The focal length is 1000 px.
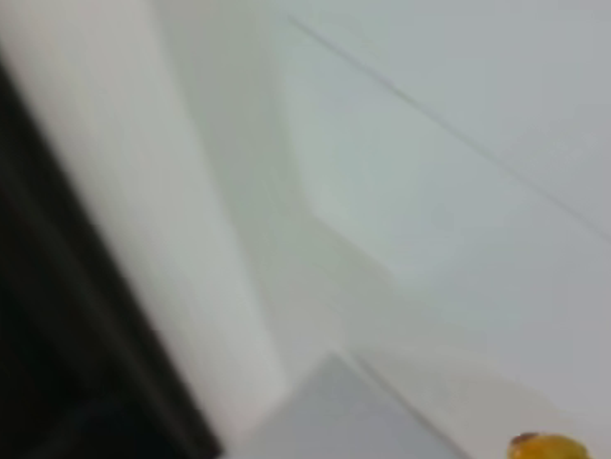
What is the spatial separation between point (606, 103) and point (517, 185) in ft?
0.555

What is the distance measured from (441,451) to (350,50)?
0.788 metres

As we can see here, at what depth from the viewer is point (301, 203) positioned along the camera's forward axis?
1184 mm

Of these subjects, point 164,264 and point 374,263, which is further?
point 164,264

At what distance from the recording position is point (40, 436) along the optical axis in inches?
157.84

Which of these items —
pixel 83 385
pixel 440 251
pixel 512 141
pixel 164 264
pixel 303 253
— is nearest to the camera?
pixel 512 141

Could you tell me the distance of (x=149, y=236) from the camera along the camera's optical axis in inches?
73.48

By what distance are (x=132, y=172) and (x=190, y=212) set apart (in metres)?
0.163

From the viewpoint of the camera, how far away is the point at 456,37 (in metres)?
0.731

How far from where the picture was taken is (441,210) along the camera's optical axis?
37.02 inches

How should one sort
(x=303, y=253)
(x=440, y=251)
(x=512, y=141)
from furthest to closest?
(x=303, y=253)
(x=440, y=251)
(x=512, y=141)

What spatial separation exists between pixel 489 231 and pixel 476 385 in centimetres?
32.0

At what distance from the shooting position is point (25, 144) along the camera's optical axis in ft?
6.881

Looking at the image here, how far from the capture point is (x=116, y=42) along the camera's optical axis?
1.295 meters

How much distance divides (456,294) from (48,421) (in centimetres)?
329.7

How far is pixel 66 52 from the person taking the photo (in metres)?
1.482

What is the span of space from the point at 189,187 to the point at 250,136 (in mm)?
333

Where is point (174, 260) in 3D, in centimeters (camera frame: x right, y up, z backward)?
(-24.0, -5.6, -183.3)

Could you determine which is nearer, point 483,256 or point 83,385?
point 483,256

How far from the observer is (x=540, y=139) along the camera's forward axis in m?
0.751

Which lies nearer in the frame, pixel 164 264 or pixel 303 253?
pixel 303 253

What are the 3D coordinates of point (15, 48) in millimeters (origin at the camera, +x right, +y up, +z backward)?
(-486, 304, -1687)

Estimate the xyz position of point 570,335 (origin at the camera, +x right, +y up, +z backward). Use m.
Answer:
(0.245, -0.098, -0.925)
